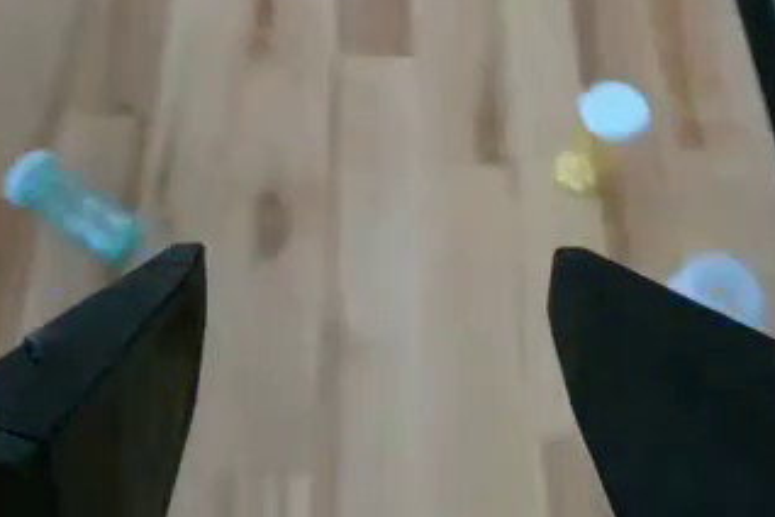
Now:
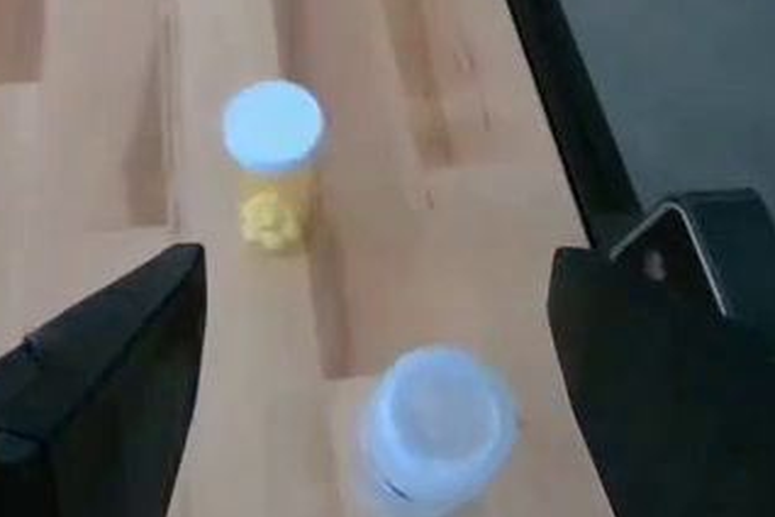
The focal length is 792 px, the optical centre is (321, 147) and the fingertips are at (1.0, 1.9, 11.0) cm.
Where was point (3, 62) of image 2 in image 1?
[387, 41]
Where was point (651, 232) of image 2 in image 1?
out of view
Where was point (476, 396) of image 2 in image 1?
[744, 286]
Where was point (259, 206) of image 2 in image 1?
[568, 160]
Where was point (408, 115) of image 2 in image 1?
[669, 108]
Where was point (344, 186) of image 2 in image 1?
[624, 154]
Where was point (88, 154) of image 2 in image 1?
[449, 112]
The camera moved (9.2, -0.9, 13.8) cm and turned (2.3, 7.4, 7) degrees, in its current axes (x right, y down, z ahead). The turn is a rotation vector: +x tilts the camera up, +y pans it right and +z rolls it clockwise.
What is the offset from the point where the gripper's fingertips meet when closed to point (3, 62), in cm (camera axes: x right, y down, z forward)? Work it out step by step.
In image 1: (387, 41)
Lens distortion: small
Corrected for the turn = (387, 41) rotated by (-2.3, -7.4, -7) degrees = (273, 72)
Parallax in x = 273 - 3 = 270 px
Pixels from centre = 273 - 321 = -48 px
Depth = (focal length * move right - pixels from centre * move ahead) / parallax = (792 * 9.2 - (-48) * 13.8) / 270 = (7286.4 - (-662.4)) / 270 = 7948.8 / 270 = 29.4 cm
Right of the camera = (x - centre x) * depth / focal length = (3 - 321) * 29.4 / 792 = -11.8 cm
Down from the camera = (y - centre y) * depth / focal length = (62 - 147) * 29.4 / 792 = -3.2 cm
Offset = (right, down, depth) - fingertips = (-11.8, -3.2, 29.4) - (1.0, 1.9, 11.0) = (-12.8, -5.1, 18.4) cm
Would closing now pinch that exact spot? no
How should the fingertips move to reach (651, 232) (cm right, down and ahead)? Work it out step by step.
In image 1: out of view, so can't triangulate
Depth by eye: about 22.5 cm
Right of the camera = (x - centre x) * depth / focal length = (651 - 321) * 22.5 / 792 = 9.4 cm
Down from the camera = (y - centre y) * depth / focal length = (232 - 147) * 22.5 / 792 = 2.4 cm
Offset = (right, down, depth) - fingertips = (9.4, 2.4, 22.5) - (1.0, 1.9, 11.0) = (8.4, 0.5, 11.5) cm
Would closing now pinch that exact spot? no
